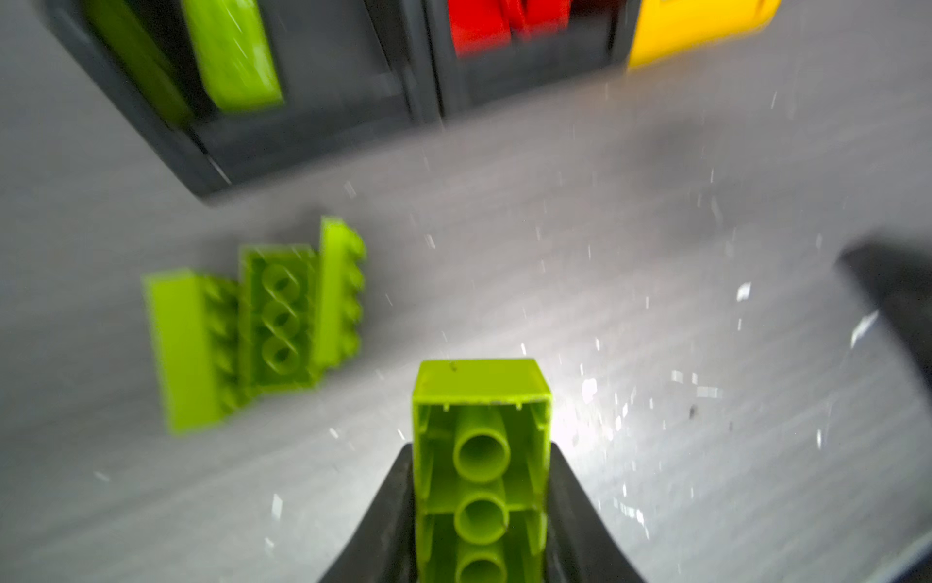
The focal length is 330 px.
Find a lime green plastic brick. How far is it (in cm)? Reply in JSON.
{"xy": [480, 403], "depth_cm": 6.9}
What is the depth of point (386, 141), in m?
0.165
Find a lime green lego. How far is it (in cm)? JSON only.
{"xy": [224, 23], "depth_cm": 16.8}
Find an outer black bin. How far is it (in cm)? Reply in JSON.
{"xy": [351, 51], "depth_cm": 19.6}
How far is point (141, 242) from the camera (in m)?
0.169
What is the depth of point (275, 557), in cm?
16.7
